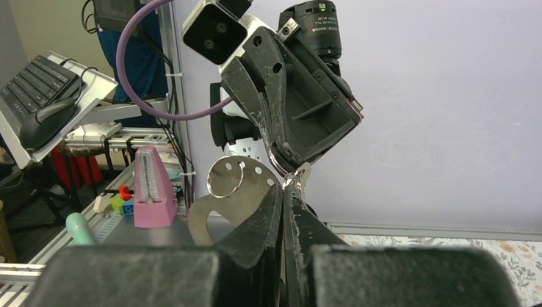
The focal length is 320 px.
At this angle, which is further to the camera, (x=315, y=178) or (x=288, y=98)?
(x=315, y=178)

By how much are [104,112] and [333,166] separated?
561mm

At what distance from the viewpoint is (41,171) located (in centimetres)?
247.9

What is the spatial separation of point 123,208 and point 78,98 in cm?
39.2

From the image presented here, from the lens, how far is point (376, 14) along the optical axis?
0.670m

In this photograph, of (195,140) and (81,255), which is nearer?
(81,255)

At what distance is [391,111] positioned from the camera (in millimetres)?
754

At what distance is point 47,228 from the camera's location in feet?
6.971

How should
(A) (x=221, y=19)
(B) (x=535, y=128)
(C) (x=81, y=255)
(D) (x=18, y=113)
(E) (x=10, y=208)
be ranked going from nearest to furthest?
(C) (x=81, y=255)
(A) (x=221, y=19)
(D) (x=18, y=113)
(B) (x=535, y=128)
(E) (x=10, y=208)

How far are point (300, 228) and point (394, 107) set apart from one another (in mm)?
731

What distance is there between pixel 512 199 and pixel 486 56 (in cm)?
40.4

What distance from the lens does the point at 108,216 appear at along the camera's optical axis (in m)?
0.868

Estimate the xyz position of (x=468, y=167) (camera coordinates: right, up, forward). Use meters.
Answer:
(0.509, -0.035, 0.793)

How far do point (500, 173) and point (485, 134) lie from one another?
12.7 cm

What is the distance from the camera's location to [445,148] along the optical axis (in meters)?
0.780

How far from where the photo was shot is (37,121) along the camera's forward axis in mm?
512

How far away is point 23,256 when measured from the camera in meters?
1.896

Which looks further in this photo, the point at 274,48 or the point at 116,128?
the point at 116,128

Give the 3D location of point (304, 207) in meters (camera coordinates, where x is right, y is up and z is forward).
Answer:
(0.012, -0.019, 0.113)

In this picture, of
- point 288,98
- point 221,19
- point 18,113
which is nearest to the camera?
point 288,98

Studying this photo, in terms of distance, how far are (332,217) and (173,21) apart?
0.635m

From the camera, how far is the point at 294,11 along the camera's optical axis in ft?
1.004

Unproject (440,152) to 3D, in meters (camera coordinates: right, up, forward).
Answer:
(0.430, 0.003, 0.785)
